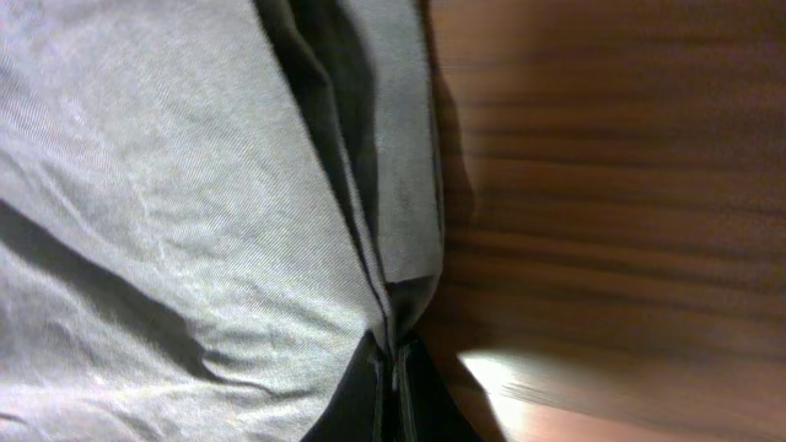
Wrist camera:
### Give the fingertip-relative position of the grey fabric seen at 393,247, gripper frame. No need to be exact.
Right by 0.00 m / up by 0.03 m / forward by 0.01 m

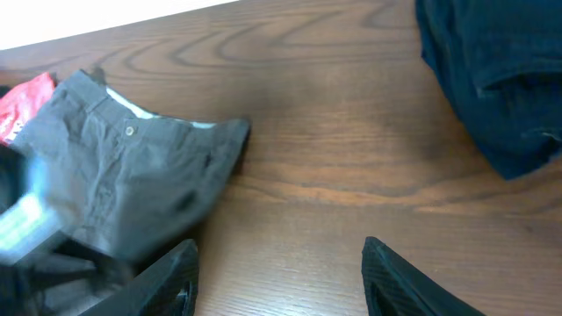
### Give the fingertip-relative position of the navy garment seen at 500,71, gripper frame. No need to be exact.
Right by 0.18 m / up by 0.04 m / forward by 0.16 m

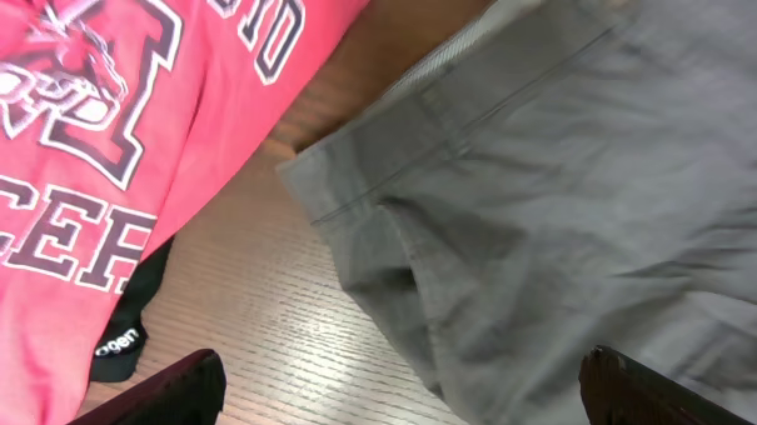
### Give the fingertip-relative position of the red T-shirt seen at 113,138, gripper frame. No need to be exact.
Left by 0.17 m / up by 0.02 m / forward by 0.16 m

